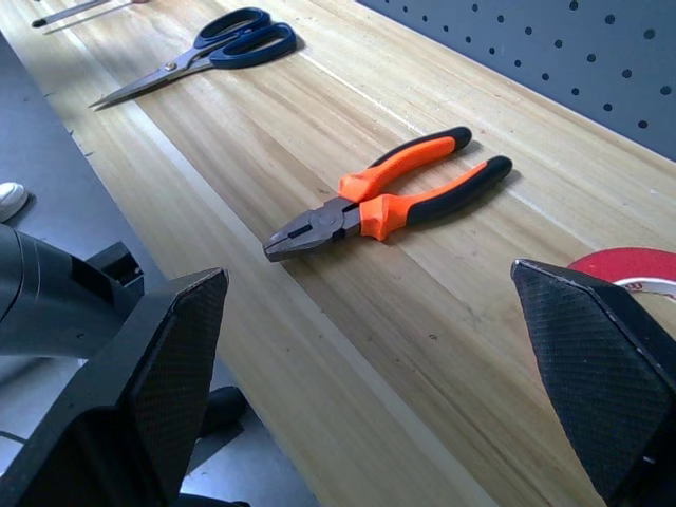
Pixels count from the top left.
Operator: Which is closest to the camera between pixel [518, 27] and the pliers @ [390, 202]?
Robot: I'd say the pliers @ [390, 202].
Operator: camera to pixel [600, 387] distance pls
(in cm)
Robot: Its depth is about 7.1 centimetres.
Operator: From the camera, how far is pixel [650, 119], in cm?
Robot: The camera is 27.4 centimetres from pixel [650, 119].
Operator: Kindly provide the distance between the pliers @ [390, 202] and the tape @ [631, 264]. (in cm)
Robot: It comes to 12.9 centimetres.
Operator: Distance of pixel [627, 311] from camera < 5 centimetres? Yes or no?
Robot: no
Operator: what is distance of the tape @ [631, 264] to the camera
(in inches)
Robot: Looks like 8.4 inches.
